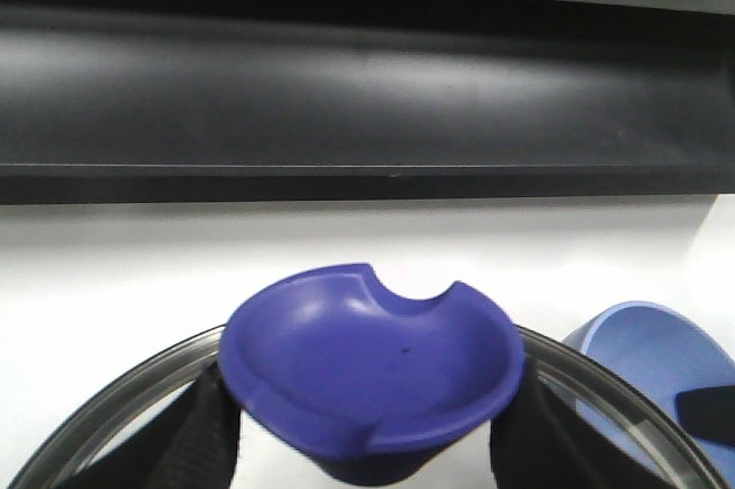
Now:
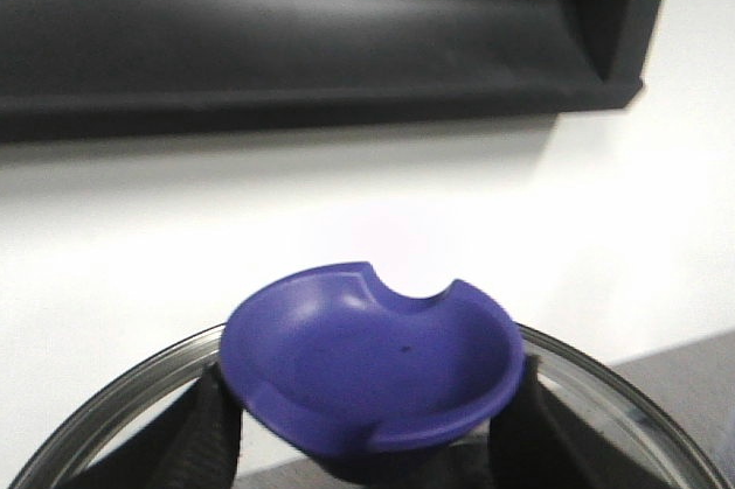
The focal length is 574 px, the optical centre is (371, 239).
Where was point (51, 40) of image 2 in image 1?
[285, 115]
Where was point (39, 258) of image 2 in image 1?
[236, 293]
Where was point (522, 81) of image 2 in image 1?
[691, 159]
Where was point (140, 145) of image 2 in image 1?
[329, 201]
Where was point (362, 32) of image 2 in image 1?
[539, 110]
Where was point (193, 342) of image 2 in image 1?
moved
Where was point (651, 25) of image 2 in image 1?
out of view
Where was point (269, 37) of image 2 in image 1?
[457, 115]
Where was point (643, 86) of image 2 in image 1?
out of view
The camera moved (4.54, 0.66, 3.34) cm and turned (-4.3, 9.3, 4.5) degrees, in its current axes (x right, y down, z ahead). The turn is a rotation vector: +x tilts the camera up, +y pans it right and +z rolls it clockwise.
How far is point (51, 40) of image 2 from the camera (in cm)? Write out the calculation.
In image 1: (285, 115)
Lens distortion: small
Without the rotation = (285, 115) rotated by (4.3, -9.3, -4.5) degrees = (172, 74)
Disparity in x = 172 − 51 = 121 px
Pixels from centre = 172 − 371 = -199 px
Depth = (focal length × move right − pixels from centre × move ahead) ÷ disparity = (574 × 4.54 − (-199) × 3.34) ÷ 121 = (2605.96 − (-664.66)) ÷ 121 = 3270.62 ÷ 121 = 27.0 cm
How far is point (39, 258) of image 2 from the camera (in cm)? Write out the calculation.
In image 1: (236, 293)
Lens distortion: small
Without the rotation = (236, 293) rotated by (4.3, -9.3, -4.5) degrees = (137, 266)
Disparity in x = 137 − 39 = 98 px
Pixels from centre = 137 − 371 = -234 px
Depth = (focal length × move right − pixels from centre × move ahead) ÷ disparity = (574 × 4.54 − (-234) × 3.34) ÷ 98 = (2605.96 − (-781.56)) ÷ 98 = 3387.52 ÷ 98 = 34.6 cm
